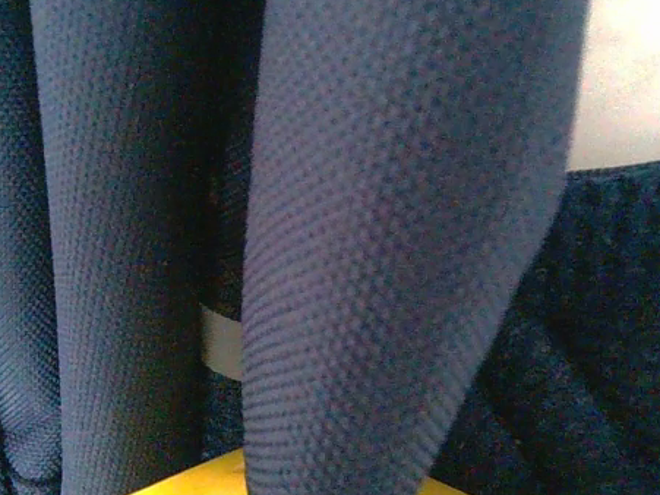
Input: ok so the spot at pixel (x=44, y=262) and the spot at pixel (x=524, y=0), which one is further away from the camera in this shot
Answer in a sentence.
Output: Of the spot at pixel (x=44, y=262) and the spot at pixel (x=524, y=0), the one farther from the camera is the spot at pixel (x=44, y=262).
Input: Measure the straight-line distance from the spot at pixel (x=44, y=262) to the spot at pixel (x=533, y=384). Roughly is fine. Answer in a sentence.
Output: The spot at pixel (x=533, y=384) lies at a distance from the spot at pixel (x=44, y=262) of about 78 millimeters.
Input: Quick one: depth of the spot at pixel (x=145, y=402)? Roughly is fine. Answer in a sentence.
Output: Measured from the camera, the spot at pixel (x=145, y=402) is 87 millimeters away.
Input: Next, the distance between the spot at pixel (x=650, y=337) and the spot at pixel (x=171, y=176). Roughly is fine. Answer in a sentence.
Output: The Euclidean distance from the spot at pixel (x=650, y=337) to the spot at pixel (x=171, y=176) measures 68 millimeters.
Input: Find the distance between the spot at pixel (x=98, y=293) and the spot at pixel (x=524, y=0). Roughly is fine. Answer in a sentence.
Output: The straight-line distance between the spot at pixel (x=98, y=293) and the spot at pixel (x=524, y=0) is 64 millimeters.
Input: Please report the distance between the lens and the spot at pixel (x=650, y=337). Roughly is fine. Answer in a sentence.
Output: In this image, the depth of the spot at pixel (x=650, y=337) is roughly 79 millimeters.
